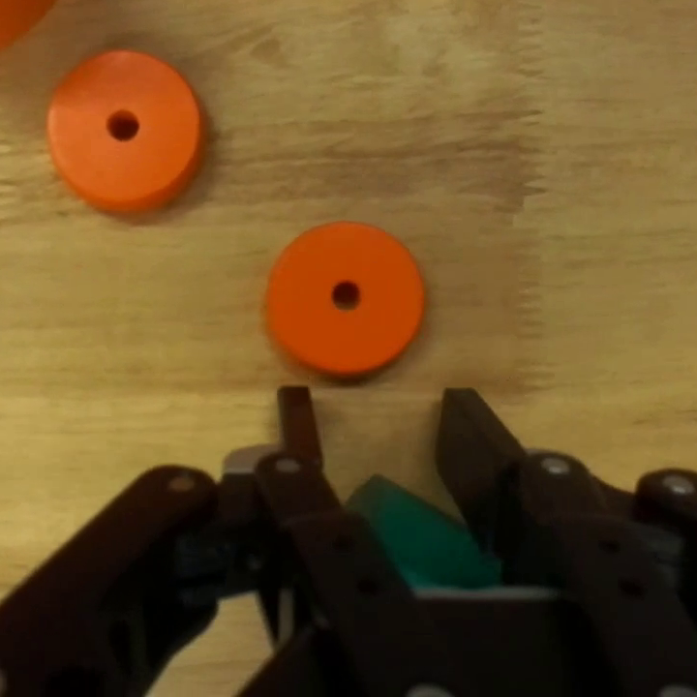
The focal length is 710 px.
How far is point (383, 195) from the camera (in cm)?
17.5
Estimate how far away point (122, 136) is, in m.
0.172
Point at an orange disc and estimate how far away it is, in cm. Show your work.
Pixel: (123, 112)
Edge pixels: (125, 50), (125, 212)
Apparent size = 212 - 50 = 162 px
True size ≈ 3.7 cm
Distance = focal length * true size / apparent size = 710 * 3.7 / 162 = 16.2 cm
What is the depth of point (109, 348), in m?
0.176
